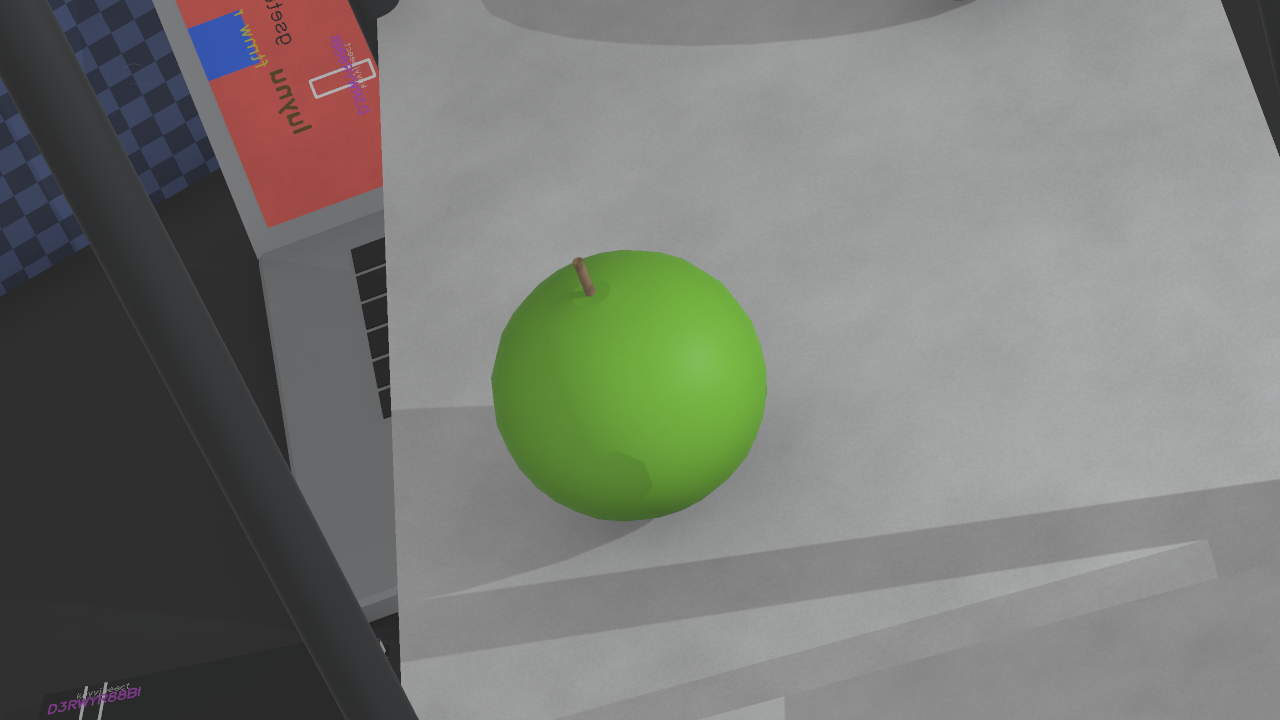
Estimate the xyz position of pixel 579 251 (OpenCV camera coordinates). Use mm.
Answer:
(-16, -29, 903)

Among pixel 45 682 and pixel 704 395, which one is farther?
pixel 45 682

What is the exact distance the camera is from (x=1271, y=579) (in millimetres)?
1111

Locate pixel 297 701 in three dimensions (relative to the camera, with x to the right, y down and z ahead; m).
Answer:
(-0.122, 0.122, 1.210)

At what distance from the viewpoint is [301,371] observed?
53.02 inches

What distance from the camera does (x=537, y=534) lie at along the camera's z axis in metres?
0.826

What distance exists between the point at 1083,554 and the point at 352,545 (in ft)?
1.761

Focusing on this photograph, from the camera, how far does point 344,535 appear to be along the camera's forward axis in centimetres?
126.6

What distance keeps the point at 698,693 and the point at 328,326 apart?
23.96 inches

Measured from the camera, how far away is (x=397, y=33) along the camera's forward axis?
1.006 meters

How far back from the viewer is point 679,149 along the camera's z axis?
0.923 metres

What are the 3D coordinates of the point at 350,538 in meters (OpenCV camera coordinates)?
(-0.108, 0.066, 1.264)

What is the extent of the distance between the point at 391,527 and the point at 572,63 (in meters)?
0.337

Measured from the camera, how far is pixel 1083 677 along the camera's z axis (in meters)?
1.104

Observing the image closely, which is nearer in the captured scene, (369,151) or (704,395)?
(704,395)

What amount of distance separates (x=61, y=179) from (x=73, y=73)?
0.078 ft

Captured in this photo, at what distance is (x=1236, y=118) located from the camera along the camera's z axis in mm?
862

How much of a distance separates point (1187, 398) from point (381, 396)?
1.880 ft

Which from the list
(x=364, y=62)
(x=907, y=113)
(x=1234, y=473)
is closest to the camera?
(x=1234, y=473)

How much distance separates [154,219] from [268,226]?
2.416 feet

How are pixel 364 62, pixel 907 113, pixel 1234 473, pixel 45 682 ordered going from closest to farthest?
pixel 1234 473, pixel 907 113, pixel 45 682, pixel 364 62

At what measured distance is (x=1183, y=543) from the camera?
760 mm

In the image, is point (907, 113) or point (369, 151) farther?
point (369, 151)
